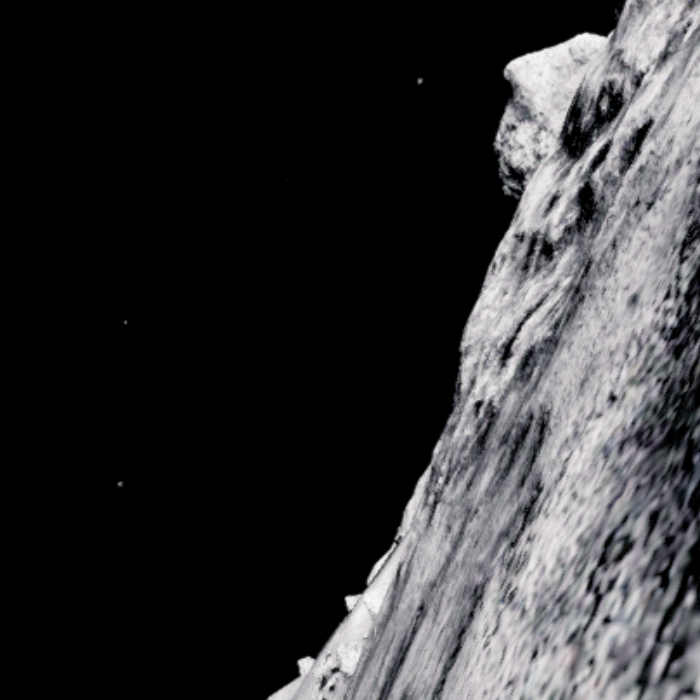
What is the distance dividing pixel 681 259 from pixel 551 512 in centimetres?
80

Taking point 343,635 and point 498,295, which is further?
point 343,635

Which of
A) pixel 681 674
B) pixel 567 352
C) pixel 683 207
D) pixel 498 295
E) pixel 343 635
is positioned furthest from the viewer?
pixel 343 635

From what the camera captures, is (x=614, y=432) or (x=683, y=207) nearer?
(x=614, y=432)

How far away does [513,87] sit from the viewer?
476 inches

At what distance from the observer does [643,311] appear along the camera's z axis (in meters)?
1.76

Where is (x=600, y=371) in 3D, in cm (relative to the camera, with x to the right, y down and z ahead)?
(83, 9, 188)

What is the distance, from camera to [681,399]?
46.6 inches

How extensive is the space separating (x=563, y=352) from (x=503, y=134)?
35.3 ft

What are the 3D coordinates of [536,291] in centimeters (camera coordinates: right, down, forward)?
(194, -55, 598)

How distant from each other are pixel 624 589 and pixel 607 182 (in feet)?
16.8

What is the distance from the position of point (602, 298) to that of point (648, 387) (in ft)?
4.01

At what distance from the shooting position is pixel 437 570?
11.6 ft

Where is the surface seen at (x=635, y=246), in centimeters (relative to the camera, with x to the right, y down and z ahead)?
(119, -40, 245)

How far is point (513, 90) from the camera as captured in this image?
12104 millimetres

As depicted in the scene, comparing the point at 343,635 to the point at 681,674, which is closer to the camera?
the point at 681,674

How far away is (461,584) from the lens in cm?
223

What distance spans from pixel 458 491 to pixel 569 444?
2.79 meters

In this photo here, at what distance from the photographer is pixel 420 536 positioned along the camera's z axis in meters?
5.40

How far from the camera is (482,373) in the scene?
6274mm

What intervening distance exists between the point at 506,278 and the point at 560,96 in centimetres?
571

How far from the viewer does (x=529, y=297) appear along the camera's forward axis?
606cm

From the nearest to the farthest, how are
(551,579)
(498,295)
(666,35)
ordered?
(551,579) → (666,35) → (498,295)
